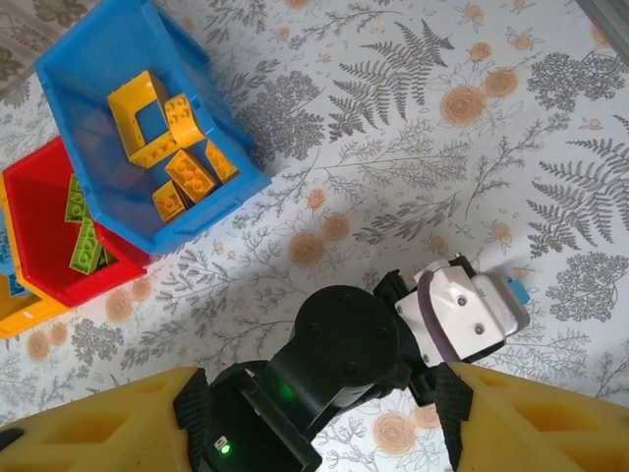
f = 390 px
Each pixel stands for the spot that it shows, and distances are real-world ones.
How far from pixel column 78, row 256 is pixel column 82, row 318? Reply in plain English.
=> approx 9.2 centimetres
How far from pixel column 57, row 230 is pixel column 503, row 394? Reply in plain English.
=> approx 54.3 centimetres
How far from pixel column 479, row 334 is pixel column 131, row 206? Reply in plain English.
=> approx 35.8 centimetres
